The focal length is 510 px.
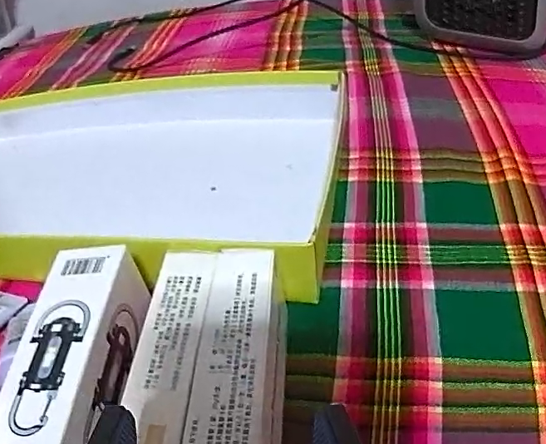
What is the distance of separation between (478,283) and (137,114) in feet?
0.80

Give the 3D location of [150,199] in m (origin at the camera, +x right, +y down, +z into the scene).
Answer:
(-0.066, -0.013, 0.272)

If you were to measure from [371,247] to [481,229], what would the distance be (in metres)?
0.06

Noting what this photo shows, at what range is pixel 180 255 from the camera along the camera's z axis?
190 millimetres

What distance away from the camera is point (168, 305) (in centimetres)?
17.1

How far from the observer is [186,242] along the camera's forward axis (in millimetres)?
194

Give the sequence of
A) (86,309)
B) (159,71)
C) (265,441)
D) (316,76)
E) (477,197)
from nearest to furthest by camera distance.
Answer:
(265,441) → (86,309) → (477,197) → (316,76) → (159,71)

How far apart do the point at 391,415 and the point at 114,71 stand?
38.5cm

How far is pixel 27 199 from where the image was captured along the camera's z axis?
0.29m

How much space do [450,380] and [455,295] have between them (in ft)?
0.14

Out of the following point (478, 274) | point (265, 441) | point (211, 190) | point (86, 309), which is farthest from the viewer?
point (211, 190)

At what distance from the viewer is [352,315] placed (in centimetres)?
20.1

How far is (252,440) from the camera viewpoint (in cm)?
12.8

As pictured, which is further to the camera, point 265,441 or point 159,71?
point 159,71

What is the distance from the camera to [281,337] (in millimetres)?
174

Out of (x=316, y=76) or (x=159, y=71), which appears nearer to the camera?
(x=316, y=76)

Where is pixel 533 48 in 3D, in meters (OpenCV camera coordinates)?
(0.217, -0.149, 0.372)

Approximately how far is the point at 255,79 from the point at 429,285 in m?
0.17

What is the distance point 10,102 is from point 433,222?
1.012 ft

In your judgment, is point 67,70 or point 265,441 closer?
point 265,441

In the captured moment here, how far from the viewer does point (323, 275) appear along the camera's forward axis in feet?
0.72

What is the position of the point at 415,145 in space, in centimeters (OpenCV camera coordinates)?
(8.3, -4.5, 28.9)

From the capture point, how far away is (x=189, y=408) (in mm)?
141
